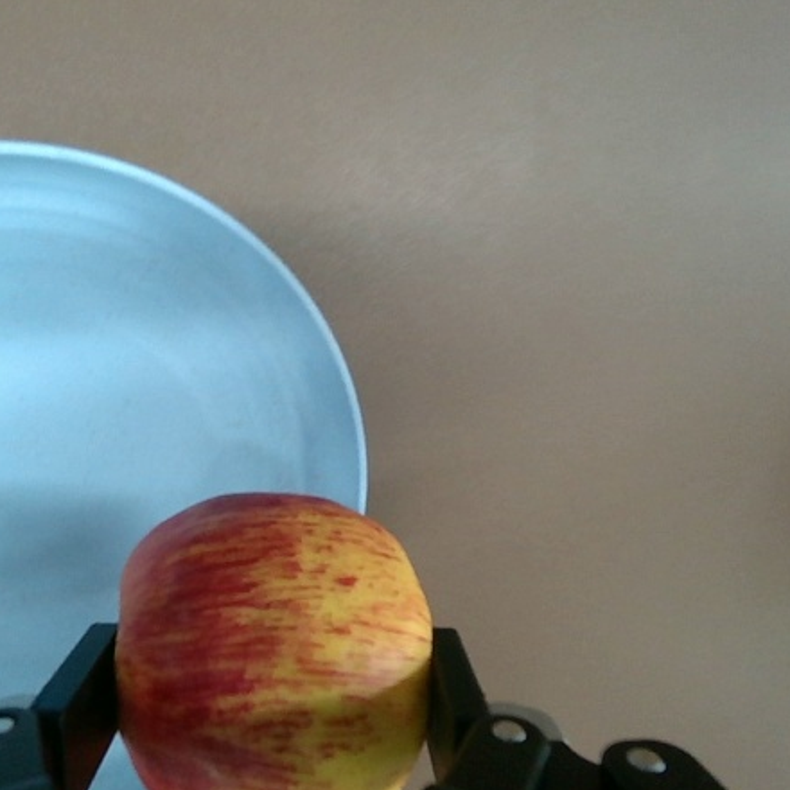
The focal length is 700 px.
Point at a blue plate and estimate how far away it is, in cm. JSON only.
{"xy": [13, 351], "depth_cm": 19.6}
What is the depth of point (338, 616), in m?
0.125
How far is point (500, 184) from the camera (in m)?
0.268
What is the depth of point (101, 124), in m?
0.199
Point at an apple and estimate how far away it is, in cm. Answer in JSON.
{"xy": [272, 641], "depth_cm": 12.1}
